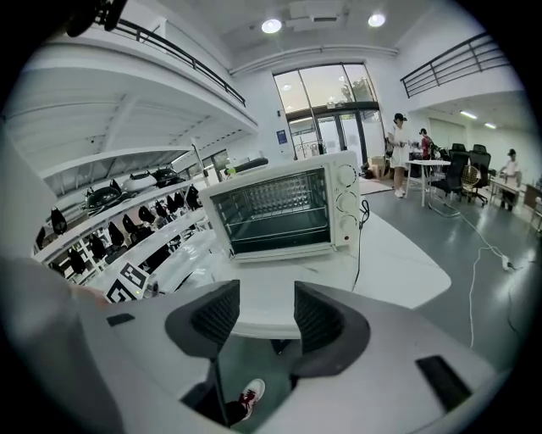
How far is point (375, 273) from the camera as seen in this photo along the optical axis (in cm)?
23.0

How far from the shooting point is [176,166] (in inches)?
190.51

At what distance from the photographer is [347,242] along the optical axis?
0.997ft

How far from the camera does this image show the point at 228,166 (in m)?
4.366

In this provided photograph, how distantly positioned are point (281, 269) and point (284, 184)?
350mm

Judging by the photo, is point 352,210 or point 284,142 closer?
point 352,210

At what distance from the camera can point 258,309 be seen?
0.769ft

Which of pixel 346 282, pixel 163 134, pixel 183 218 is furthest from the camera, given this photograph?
pixel 163 134

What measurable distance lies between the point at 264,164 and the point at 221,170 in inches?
203.35

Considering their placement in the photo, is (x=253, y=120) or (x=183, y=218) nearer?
(x=183, y=218)

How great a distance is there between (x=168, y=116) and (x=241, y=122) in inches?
69.38

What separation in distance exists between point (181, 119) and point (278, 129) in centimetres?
291.3

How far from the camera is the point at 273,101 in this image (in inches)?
130.59

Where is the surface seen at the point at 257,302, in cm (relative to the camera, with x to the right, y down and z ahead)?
(-2.5, 18.5, 25.5)

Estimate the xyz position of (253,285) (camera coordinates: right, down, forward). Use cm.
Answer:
(-3.8, 17.0, 30.8)

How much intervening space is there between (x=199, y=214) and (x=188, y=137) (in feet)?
9.038

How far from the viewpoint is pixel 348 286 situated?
231 millimetres

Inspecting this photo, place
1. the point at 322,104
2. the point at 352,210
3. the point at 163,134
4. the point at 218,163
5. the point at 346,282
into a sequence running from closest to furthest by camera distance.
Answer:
1. the point at 346,282
2. the point at 352,210
3. the point at 163,134
4. the point at 322,104
5. the point at 218,163

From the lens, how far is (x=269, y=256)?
1.218 ft

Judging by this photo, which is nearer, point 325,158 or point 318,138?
point 325,158

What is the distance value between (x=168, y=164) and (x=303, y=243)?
214.9 cm

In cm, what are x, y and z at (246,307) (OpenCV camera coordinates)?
(-4.9, 19.3, 24.6)

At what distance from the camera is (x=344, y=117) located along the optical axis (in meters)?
3.319
